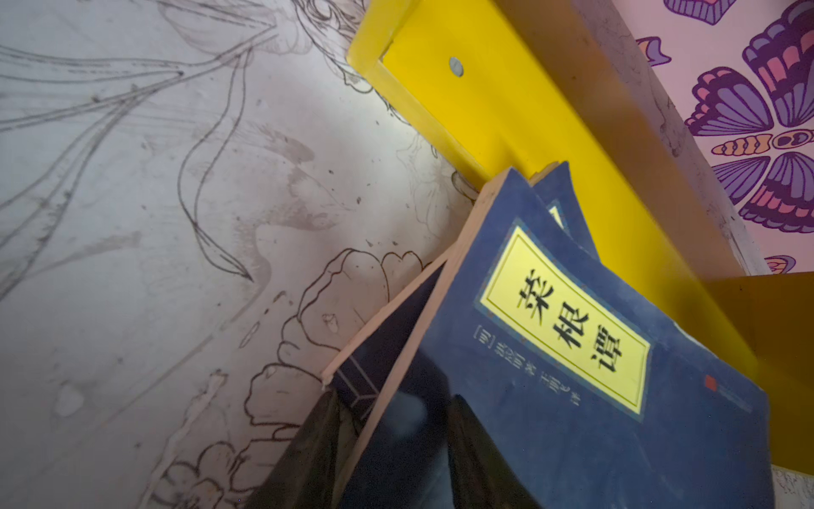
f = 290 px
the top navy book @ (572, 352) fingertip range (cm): 7.7
